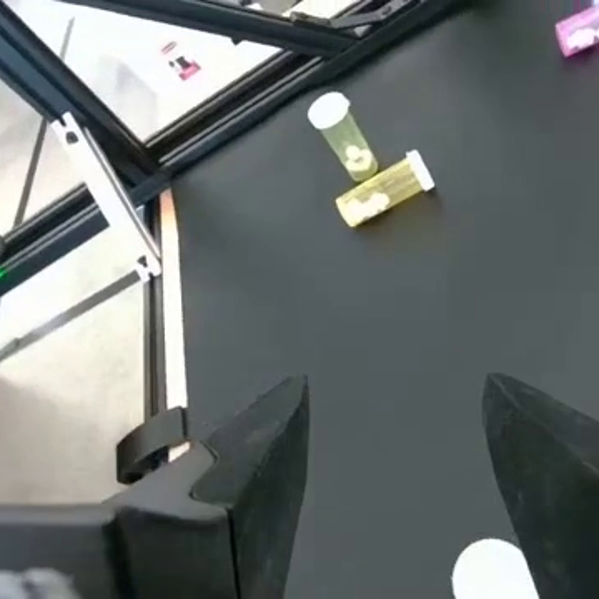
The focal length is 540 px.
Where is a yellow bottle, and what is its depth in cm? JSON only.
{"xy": [383, 187], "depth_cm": 35.4}
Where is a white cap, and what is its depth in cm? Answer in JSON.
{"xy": [490, 571], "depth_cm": 17.2}
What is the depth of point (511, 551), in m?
0.173
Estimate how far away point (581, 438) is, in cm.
7.4
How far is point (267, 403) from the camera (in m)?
0.089
